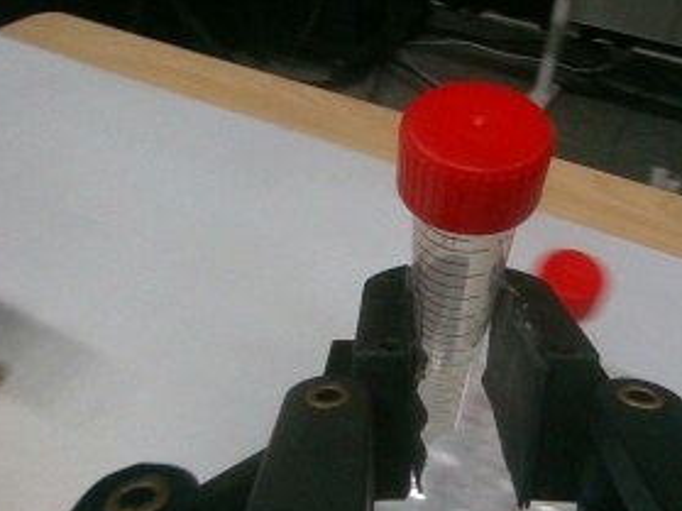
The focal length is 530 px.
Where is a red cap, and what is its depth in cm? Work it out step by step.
Pixel: (477, 143)
Edge pixels: (476, 84), (476, 233)
Apparent size = 233 - 84 = 149 px
True size ≈ 1.7 cm
Distance = focal length × true size / apparent size = 530 × 1.7 / 149 = 6.0 cm
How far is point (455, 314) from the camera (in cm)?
8.5
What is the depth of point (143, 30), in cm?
141.3
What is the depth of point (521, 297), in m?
0.09
